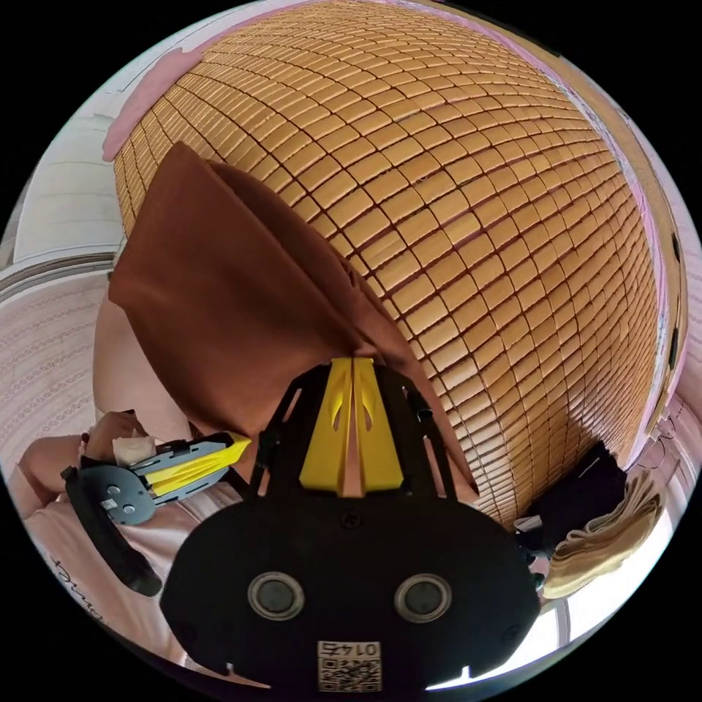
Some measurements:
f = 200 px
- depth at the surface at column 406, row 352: 7.4 inches
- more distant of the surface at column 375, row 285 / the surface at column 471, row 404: the surface at column 471, row 404
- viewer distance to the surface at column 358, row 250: 6.9 inches
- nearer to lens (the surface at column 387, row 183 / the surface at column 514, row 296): the surface at column 387, row 183
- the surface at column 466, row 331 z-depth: 7.7 inches
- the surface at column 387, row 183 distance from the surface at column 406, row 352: 6.5 inches
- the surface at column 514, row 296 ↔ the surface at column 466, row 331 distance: 2.9 inches
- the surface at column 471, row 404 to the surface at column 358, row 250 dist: 8.3 inches
